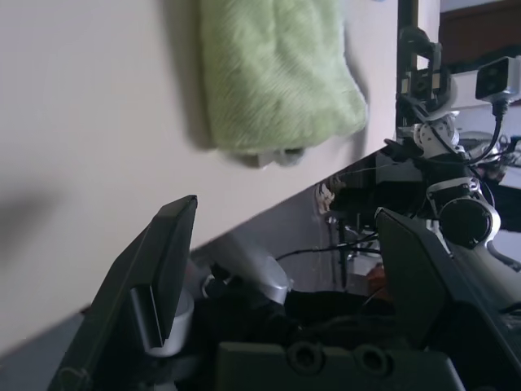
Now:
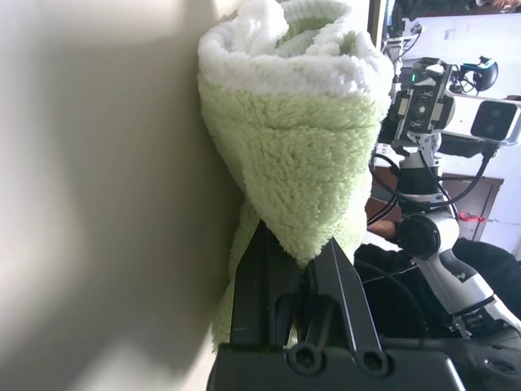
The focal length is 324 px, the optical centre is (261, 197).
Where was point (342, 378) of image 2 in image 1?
on the gripper
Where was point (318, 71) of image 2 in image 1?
out of view
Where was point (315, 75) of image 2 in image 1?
out of view
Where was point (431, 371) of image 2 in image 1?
on the gripper
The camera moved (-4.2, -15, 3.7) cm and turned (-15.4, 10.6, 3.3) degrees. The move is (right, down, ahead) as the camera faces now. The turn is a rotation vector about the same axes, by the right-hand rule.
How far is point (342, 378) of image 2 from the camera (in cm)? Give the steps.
Match in image 1: it moves with the camera, so can't triangulate
Depth ≈ 6.0 cm
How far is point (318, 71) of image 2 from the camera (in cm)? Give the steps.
Match in image 1: out of view, so can't triangulate
Depth ≈ 7.2 cm
